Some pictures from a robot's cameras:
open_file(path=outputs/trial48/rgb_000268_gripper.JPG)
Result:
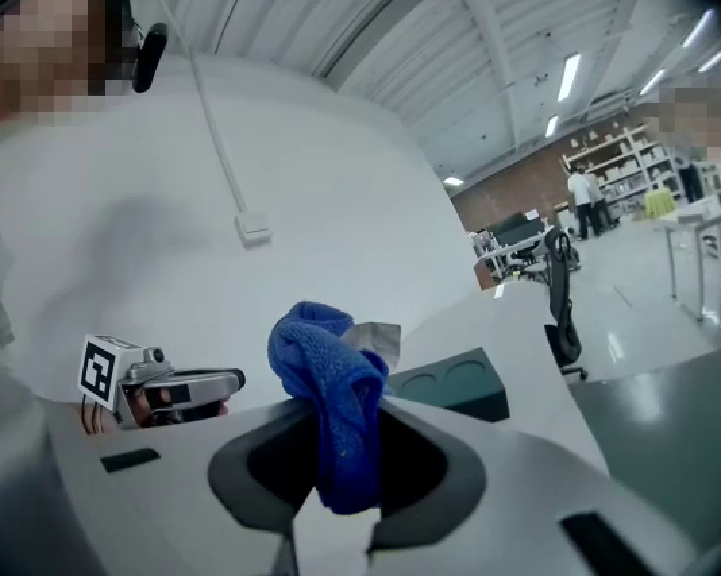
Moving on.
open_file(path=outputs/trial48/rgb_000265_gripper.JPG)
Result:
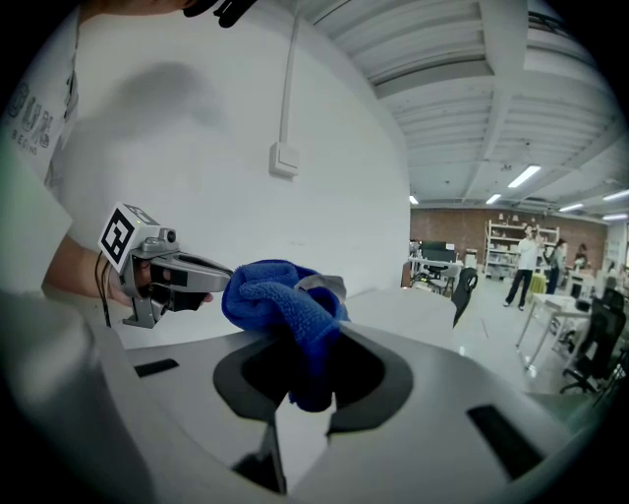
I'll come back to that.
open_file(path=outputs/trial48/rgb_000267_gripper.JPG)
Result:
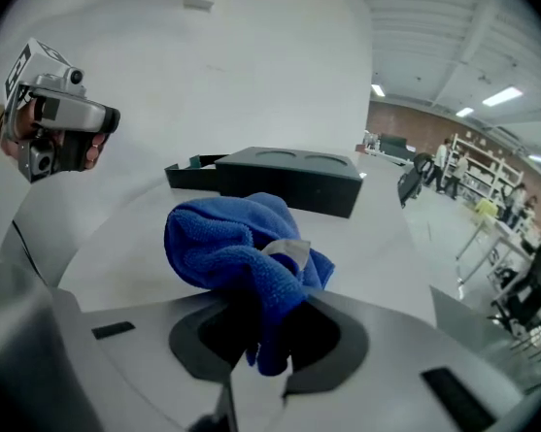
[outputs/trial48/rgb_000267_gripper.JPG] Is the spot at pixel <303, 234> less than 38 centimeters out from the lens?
yep
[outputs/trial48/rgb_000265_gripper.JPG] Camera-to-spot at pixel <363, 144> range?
Somewhere near 78.9 centimeters.
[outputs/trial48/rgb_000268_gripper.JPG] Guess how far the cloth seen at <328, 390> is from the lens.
It's roughly 7.8 centimeters from the lens.
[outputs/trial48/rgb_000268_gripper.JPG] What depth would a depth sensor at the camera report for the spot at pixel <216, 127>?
The camera is 53.7 centimeters from the spot at pixel <216, 127>.
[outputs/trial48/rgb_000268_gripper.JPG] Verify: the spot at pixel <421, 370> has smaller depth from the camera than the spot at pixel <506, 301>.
yep
